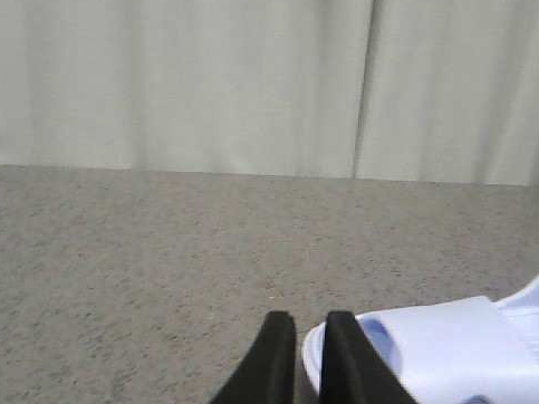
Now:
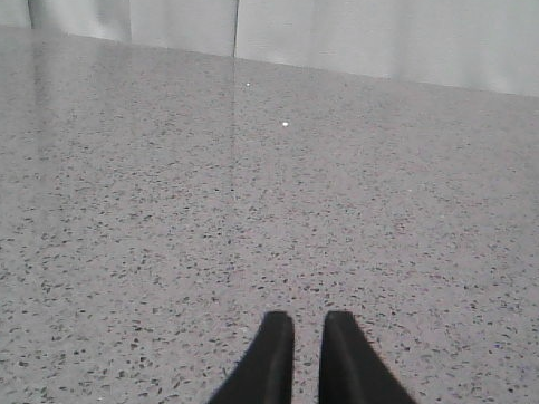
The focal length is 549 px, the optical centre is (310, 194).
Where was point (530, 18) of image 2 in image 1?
[257, 106]
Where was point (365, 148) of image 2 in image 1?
[91, 281]
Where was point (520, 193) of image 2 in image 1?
[245, 311]
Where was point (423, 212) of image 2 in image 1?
[144, 364]
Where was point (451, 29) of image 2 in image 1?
[185, 119]
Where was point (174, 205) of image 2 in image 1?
out of view
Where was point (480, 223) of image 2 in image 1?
[201, 364]
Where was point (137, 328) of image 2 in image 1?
out of view
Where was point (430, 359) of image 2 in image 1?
out of view
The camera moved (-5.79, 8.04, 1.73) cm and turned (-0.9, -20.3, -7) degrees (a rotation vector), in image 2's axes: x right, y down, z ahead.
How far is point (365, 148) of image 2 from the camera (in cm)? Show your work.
Match in image 1: (91, 281)
Lens distortion: small
With the camera's turn undone = (91, 281) rotated by (0.9, 20.3, 7) degrees = (288, 252)
Parallax in y = 252 - 148 = 104 px
Pixels from centre = 252 - 194 = 58 px
Depth = (focal length × move down - pixels from centre × move ahead) / parallax = (549 × 8.04 - 58 × 1.73) / 104 = (4413.96 - 100.34) / 104 = 4313.62 / 104 = 41.5 cm
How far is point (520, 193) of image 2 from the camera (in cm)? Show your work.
Match in image 1: (245, 311)
Lens distortion: small
With the camera's turn undone = (245, 311) rotated by (0.9, 20.3, 7) degrees = (428, 307)
Parallax in y = 307 - 193 = 114 px
Pixels from centre = 307 - 194 = 113 px
Depth = (focal length × move down - pixels from centre × move ahead) / parallax = (549 × 8.04 - 113 × 1.73) / 114 = (4413.96 - 195.49) / 114 = 4218.47 / 114 = 37.0 cm
